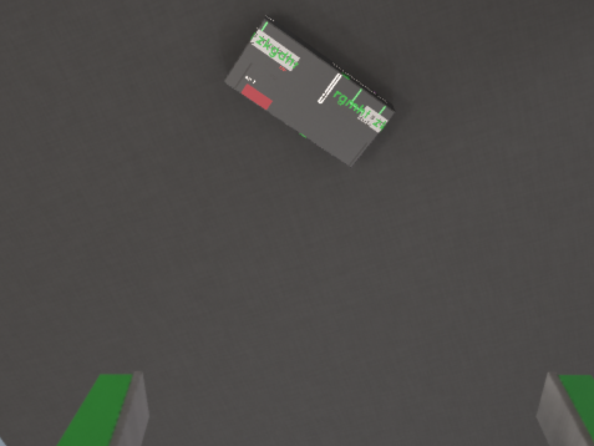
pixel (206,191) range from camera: 42.2 cm
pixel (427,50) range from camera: 37.1 cm
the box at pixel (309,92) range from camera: 36.6 cm
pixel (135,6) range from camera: 36.4 cm
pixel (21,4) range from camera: 36.5 cm
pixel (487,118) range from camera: 39.1 cm
